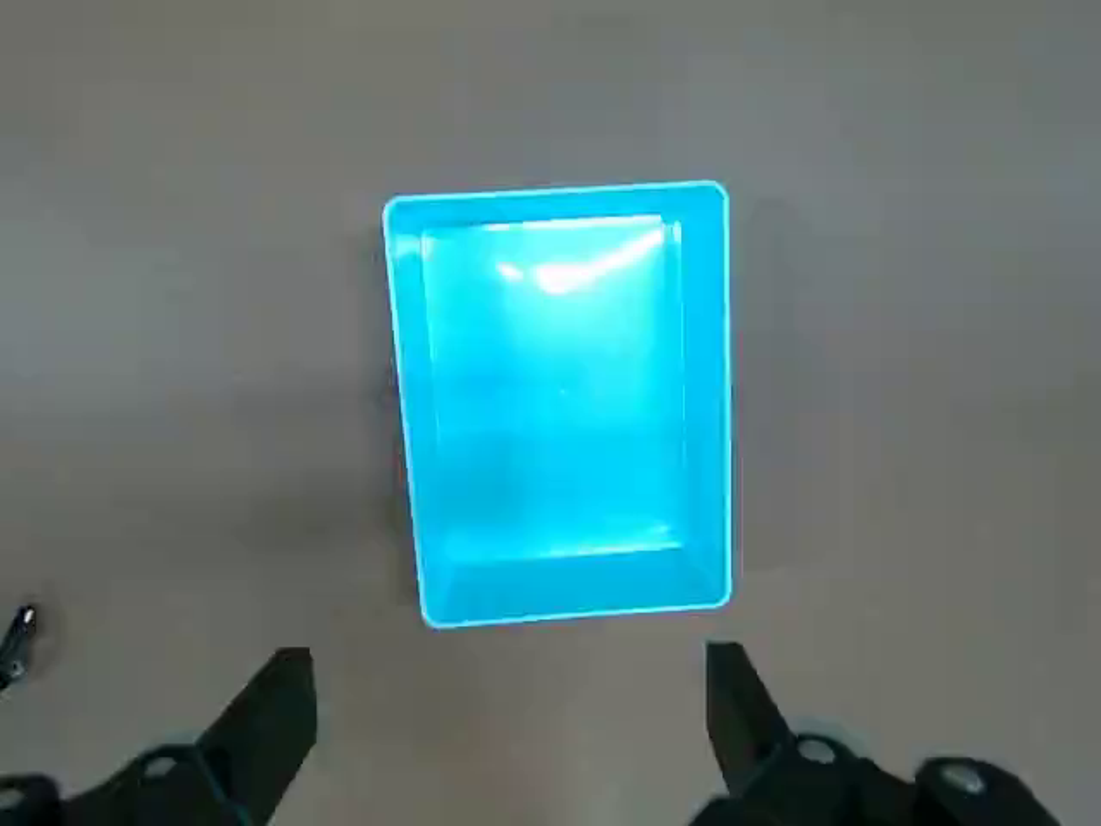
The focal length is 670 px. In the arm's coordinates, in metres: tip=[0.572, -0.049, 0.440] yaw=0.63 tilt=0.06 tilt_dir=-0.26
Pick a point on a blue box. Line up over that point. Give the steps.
Blue box: at (559, 405)
Where the gripper would land: (526, 400)
Gap right in the image ≈ 0.029 m
Gap up in the image ≈ -0.005 m
Image right, in the arm's axes = (cos(yaw), sin(yaw)) = (cos(0.63), sin(0.63)) = (0.808, 0.589)
Image up, in the arm's axes = (-sin(yaw), cos(yaw)) = (-0.589, 0.808)
Move = gap right × image right + gap up × image up = 0.029 × (0.808, 0.589) + (-0.005) × (-0.589, 0.808) = (0.026, 0.013) m
Goal = tip + move = (0.572, -0.049) + (0.026, 0.013) = (0.598, -0.036) m
Distance to move = √(0.026² + 0.013²) = 0.029 m
Lined up before moving (within 0.02 m)? 0.029 ≥ 0.02, so no
